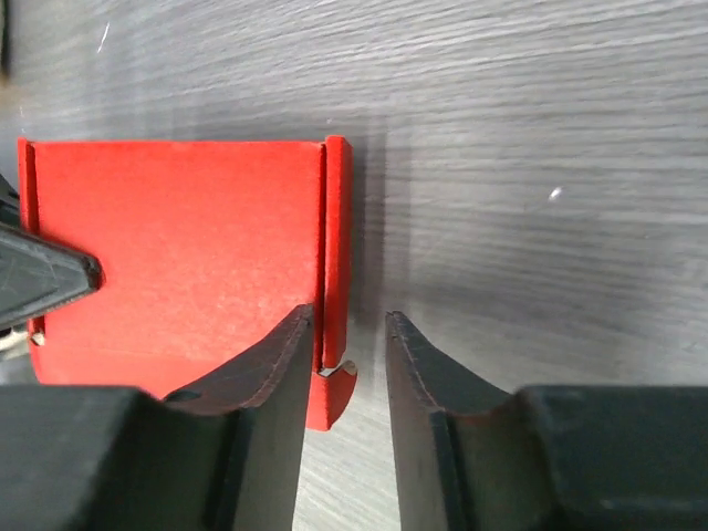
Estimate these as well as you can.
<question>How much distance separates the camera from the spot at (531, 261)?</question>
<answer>The distance between the lens and the spot at (531, 261) is 132 millimetres.</answer>
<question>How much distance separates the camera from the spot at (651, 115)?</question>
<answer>The distance between the lens and the spot at (651, 115) is 110 millimetres.</answer>
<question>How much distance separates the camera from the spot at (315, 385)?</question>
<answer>The distance between the lens and the spot at (315, 385) is 149 millimetres.</answer>
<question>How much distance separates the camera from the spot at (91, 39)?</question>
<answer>The distance between the lens and the spot at (91, 39) is 299 millimetres.</answer>
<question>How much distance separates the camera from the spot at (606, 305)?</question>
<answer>The distance between the lens and the spot at (606, 305) is 120 millimetres.</answer>
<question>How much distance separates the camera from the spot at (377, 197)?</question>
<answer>The distance between the lens and the spot at (377, 197) is 164 millimetres.</answer>
